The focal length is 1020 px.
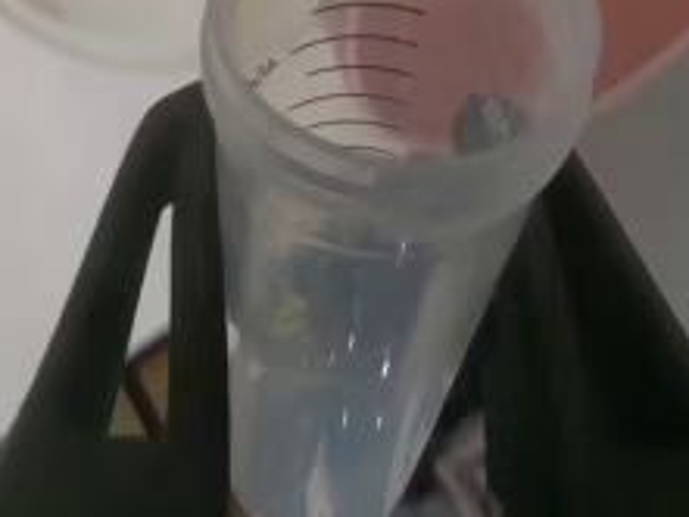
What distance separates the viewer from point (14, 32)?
0.834ft

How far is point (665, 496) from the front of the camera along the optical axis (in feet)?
0.253

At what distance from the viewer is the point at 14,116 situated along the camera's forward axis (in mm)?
278

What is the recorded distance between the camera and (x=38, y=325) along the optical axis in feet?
1.193

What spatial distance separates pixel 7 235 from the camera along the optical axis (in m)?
0.316

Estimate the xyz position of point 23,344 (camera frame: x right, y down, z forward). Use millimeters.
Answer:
(-118, 31, 367)

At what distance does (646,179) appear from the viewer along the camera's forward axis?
493mm

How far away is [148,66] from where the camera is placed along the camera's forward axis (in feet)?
0.958

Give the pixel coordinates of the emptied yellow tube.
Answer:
(381, 188)

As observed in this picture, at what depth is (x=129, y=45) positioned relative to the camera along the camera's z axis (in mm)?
281
